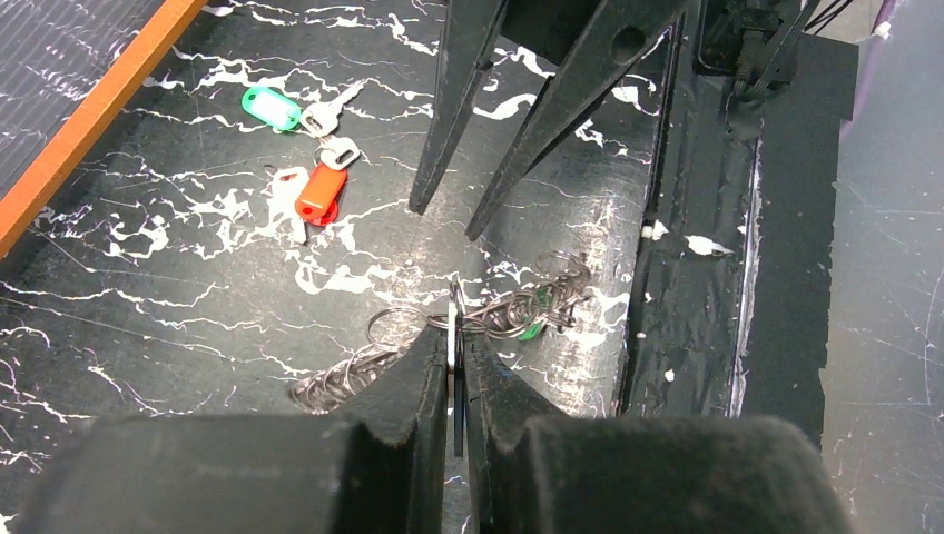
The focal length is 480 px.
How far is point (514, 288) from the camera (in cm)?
31.3
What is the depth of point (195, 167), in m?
0.333
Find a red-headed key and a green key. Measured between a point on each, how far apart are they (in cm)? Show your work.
Red-headed key: pixel (316, 205), depth ≈ 31.5 cm
Green key: pixel (266, 105), depth ≈ 33.9 cm
Offset in the image plane ≈ 8.6 cm
Depth offset = 33.9 − 31.5 = 2.4 cm
Distance = √(offset in the image plane² + depth offset²) = √(8.6² + 2.4²) = 8.9 cm
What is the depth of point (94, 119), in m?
0.314
